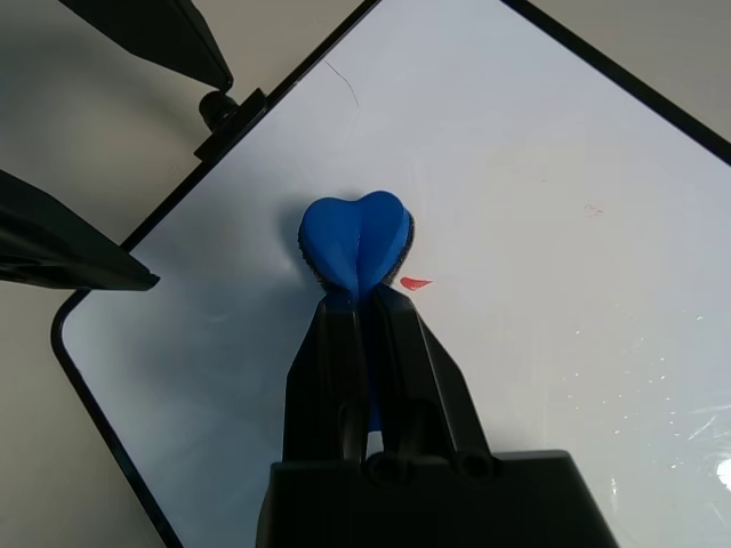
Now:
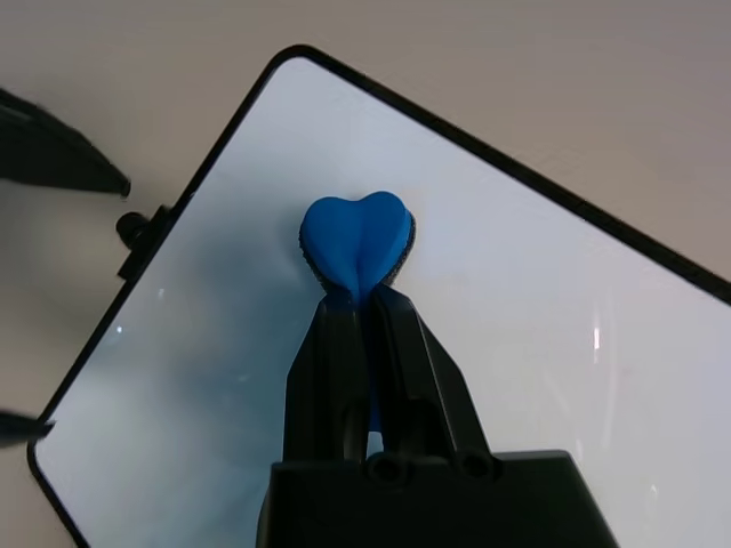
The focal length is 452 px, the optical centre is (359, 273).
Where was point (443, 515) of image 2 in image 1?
on the gripper
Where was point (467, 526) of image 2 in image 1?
on the gripper
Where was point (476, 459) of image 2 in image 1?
on the gripper
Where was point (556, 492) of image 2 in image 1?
on the gripper
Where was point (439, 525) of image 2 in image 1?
on the gripper
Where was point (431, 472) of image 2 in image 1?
on the gripper
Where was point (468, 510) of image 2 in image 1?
on the gripper
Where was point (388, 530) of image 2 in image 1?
on the gripper
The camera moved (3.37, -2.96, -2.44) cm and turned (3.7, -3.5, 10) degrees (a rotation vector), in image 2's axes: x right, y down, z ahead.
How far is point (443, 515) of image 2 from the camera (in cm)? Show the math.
Same point in image 1: it moves with the camera, so can't triangulate
Depth by eye ≈ 6.0 cm
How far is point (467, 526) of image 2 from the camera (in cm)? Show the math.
Same point in image 1: it moves with the camera, so can't triangulate
Depth by eye ≈ 5.9 cm
